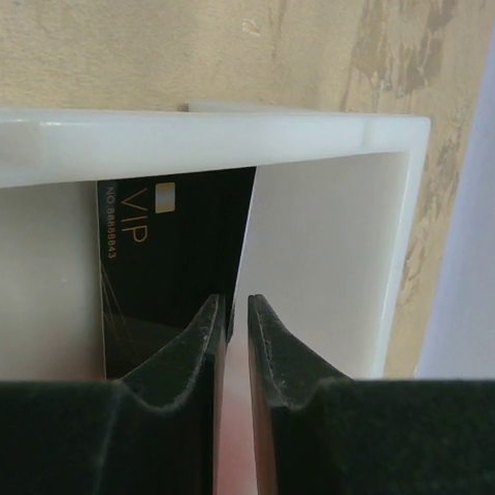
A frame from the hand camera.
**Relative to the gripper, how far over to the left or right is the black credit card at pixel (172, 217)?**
23 millimetres left

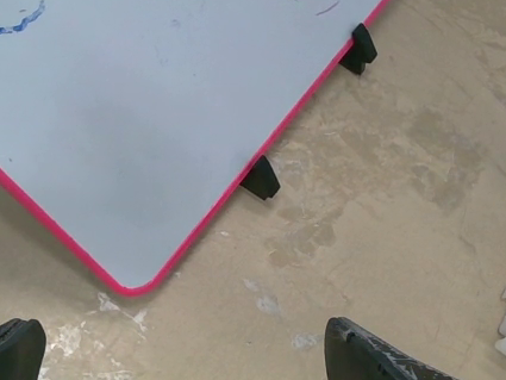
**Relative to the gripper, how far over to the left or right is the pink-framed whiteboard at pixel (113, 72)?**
45 millimetres left

